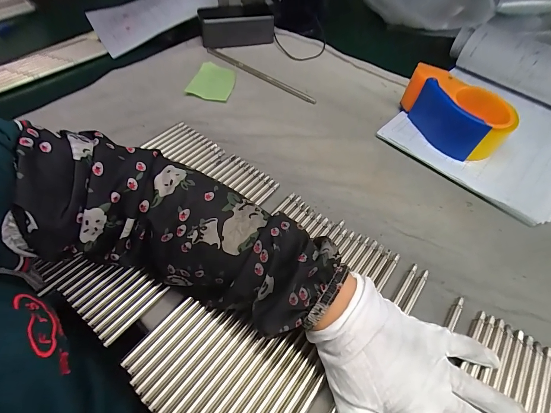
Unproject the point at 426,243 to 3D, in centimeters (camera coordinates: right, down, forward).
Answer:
(16.3, 3.9, 32.4)

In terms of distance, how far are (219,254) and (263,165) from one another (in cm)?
18.9

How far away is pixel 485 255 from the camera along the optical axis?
1.040 ft

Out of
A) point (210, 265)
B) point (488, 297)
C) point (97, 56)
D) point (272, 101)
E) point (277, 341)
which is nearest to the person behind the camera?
point (210, 265)

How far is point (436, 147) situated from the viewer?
41.9 cm

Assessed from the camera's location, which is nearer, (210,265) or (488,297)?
(210,265)

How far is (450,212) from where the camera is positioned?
1.160 ft

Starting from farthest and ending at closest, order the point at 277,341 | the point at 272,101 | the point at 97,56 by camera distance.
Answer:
the point at 97,56 > the point at 272,101 > the point at 277,341

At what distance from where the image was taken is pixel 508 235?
0.339 meters

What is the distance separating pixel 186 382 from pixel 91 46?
1.994 feet

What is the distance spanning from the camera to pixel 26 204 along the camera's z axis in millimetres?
168

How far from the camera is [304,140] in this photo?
16.22 inches

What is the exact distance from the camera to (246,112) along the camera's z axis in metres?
0.432

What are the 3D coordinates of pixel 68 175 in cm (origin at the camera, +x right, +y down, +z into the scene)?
(-13.1, -2.0, 18.9)

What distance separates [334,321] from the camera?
0.678 feet

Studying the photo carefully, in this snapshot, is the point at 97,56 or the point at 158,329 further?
the point at 97,56

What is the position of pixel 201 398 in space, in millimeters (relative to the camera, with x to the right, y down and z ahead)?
(-55, 144, 226)

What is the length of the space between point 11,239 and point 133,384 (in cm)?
13.4

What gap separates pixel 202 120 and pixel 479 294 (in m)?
0.388

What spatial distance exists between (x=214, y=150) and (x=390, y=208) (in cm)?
22.7

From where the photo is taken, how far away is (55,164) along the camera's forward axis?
0.190 m

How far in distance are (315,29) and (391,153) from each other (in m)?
0.371

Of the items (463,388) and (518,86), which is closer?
(463,388)
